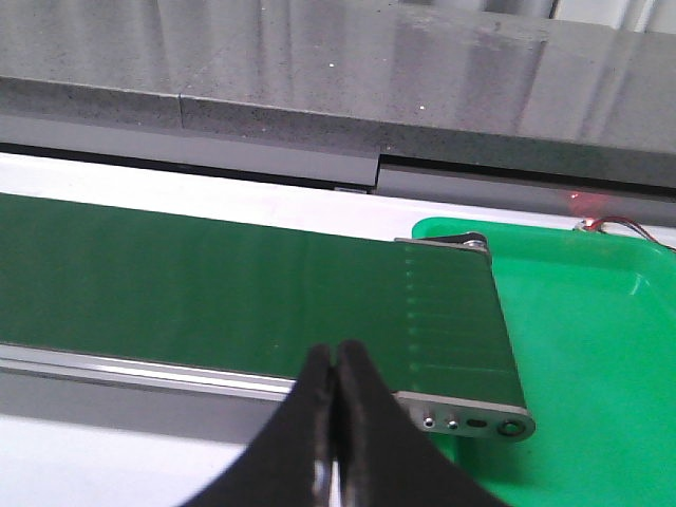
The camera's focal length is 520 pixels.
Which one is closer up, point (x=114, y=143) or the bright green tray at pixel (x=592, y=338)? In this photo, of point (x=114, y=143) and the bright green tray at pixel (x=592, y=338), the one closer to the camera is the bright green tray at pixel (x=592, y=338).
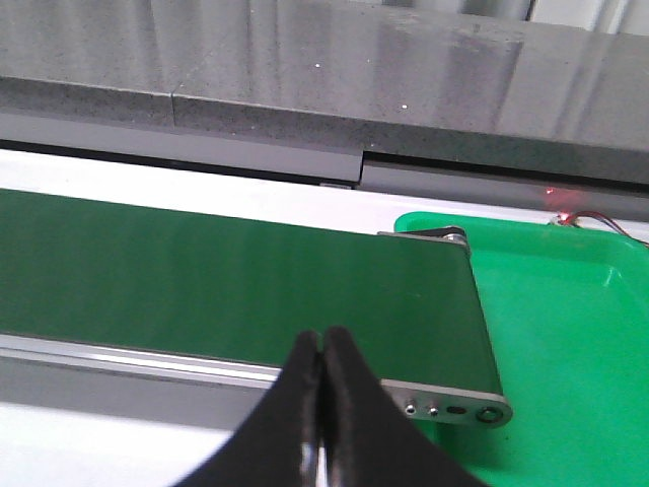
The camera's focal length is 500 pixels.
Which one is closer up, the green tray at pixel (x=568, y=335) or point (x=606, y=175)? In this photo, of the green tray at pixel (x=568, y=335) and point (x=606, y=175), the one closer to the camera is the green tray at pixel (x=568, y=335).
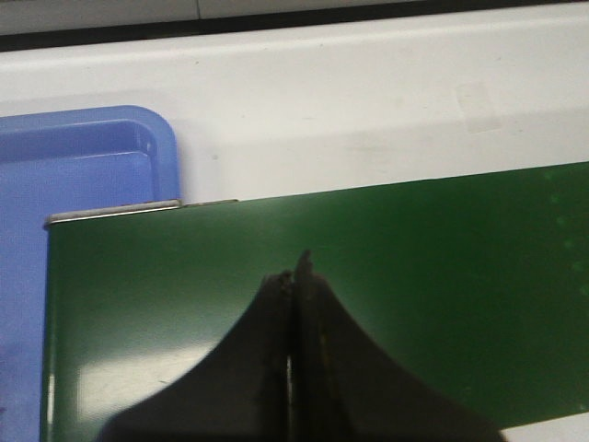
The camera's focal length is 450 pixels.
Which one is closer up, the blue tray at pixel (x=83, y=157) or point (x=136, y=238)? In this photo, of the blue tray at pixel (x=83, y=157) and point (x=136, y=238), the one closer to the camera is point (x=136, y=238).
